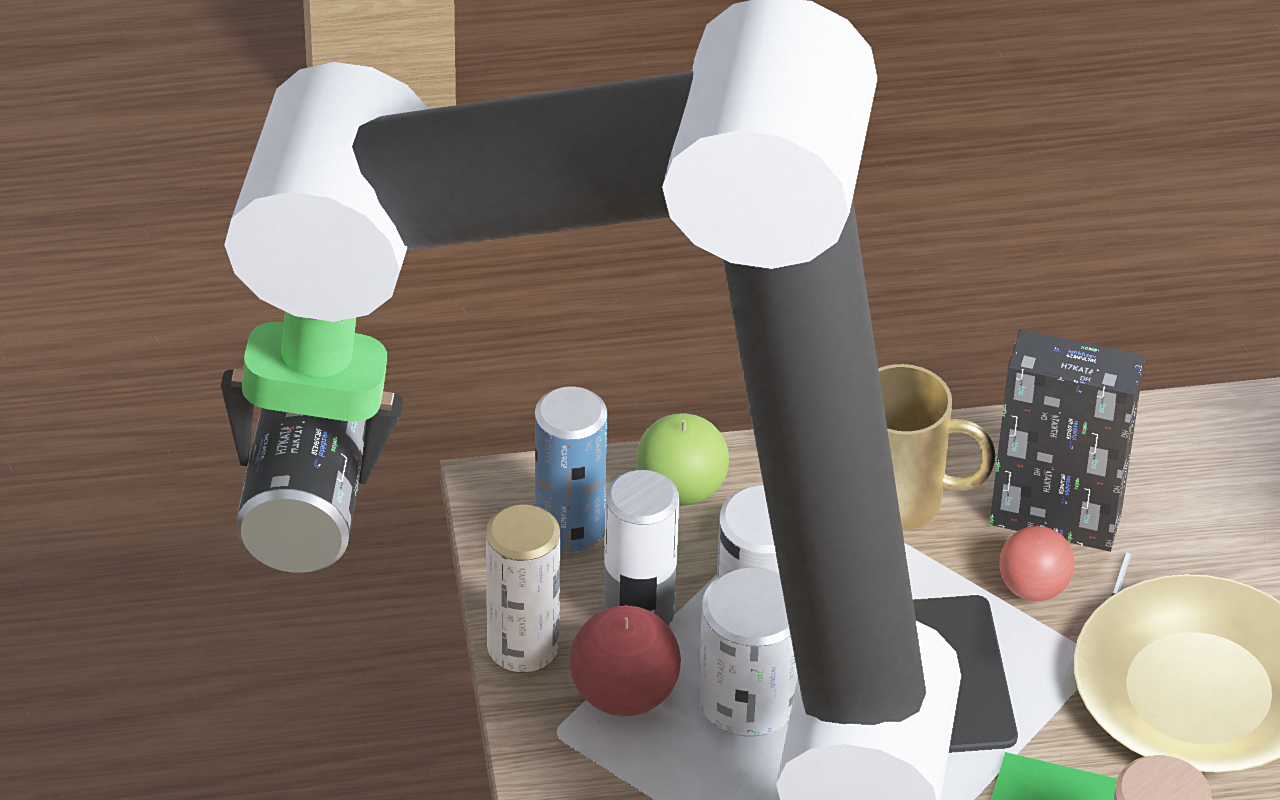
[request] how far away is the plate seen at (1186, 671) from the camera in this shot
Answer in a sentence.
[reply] The plate seen at (1186, 671) has a depth from the camera of 10.5 feet.
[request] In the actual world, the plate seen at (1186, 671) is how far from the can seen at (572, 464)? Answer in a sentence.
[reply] The 3D distance between the plate seen at (1186, 671) and the can seen at (572, 464) comes to 1.6 feet.
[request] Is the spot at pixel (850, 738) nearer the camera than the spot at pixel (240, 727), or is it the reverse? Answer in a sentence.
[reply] From the camera's viewpoint, the closer of the spot at pixel (850, 738) and the spot at pixel (240, 727) is the spot at pixel (850, 738).
